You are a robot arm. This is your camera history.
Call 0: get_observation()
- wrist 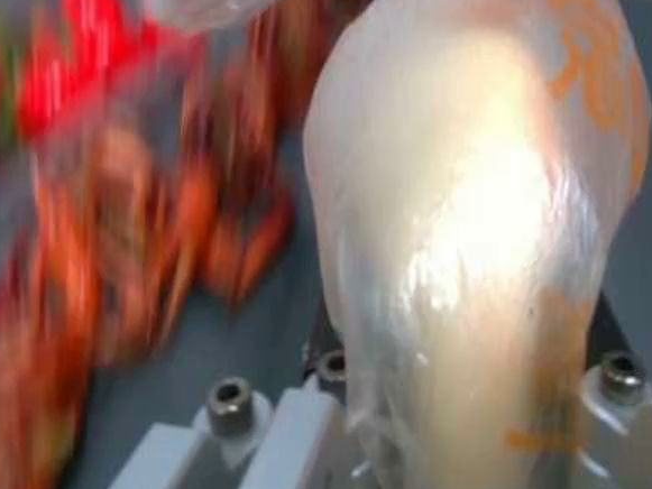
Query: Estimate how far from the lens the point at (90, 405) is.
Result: 6.5 in.
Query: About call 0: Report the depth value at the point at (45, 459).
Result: 5.3 in.
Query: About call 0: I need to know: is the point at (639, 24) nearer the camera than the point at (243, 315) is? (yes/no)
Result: No.
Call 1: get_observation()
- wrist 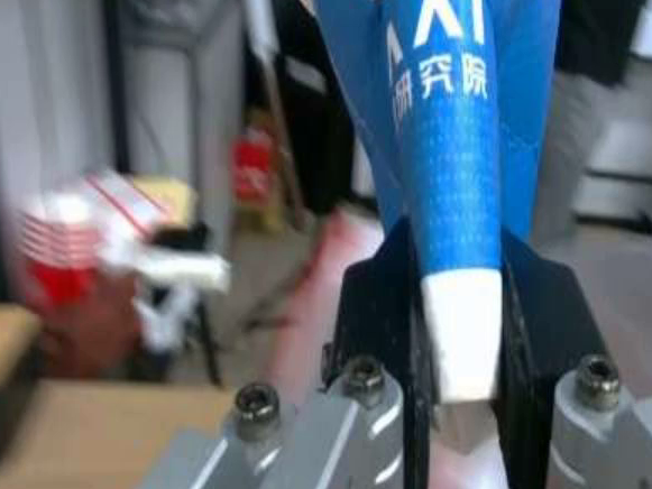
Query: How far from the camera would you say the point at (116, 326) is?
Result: 36.5 in.
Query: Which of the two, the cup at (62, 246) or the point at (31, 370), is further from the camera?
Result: The cup at (62, 246).
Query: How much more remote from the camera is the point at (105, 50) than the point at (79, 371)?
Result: 12.0 in.
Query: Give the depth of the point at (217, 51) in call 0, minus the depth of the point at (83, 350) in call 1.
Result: -24.2 in.
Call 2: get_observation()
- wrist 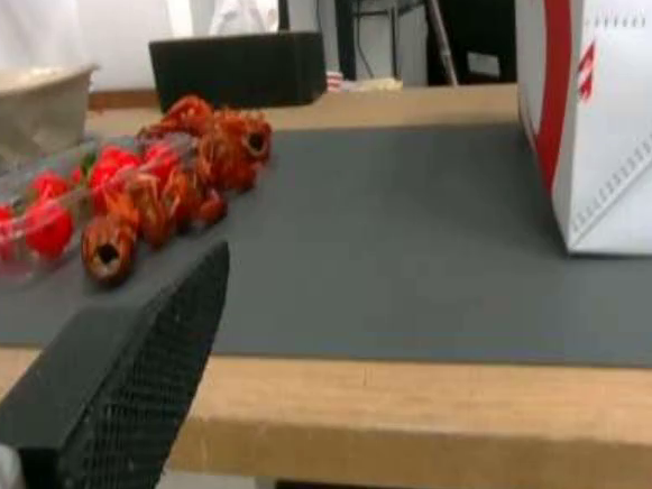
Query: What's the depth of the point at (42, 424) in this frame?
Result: 3.1 in.
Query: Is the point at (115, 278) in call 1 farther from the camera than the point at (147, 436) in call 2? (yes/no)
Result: Yes.
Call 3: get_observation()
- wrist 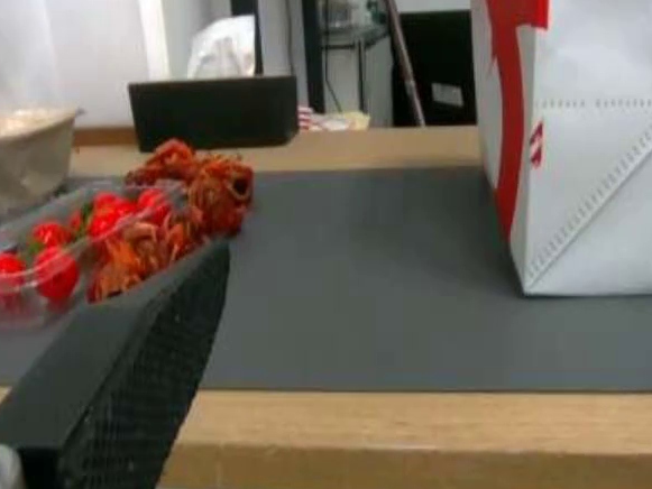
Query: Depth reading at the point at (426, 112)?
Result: 113.3 in.
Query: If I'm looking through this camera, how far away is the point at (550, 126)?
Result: 12.5 in.
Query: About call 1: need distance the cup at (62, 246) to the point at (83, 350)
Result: 6.7 in.
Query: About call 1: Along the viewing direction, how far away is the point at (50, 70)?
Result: 36.9 in.
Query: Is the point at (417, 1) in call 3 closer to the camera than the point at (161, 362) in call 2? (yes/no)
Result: No.
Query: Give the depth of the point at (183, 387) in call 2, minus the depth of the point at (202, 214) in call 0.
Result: -2.5 in.
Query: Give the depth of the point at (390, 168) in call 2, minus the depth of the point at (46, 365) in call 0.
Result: 13.4 in.
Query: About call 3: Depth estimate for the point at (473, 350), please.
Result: 12.1 in.
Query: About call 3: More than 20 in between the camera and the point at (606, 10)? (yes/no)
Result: No.
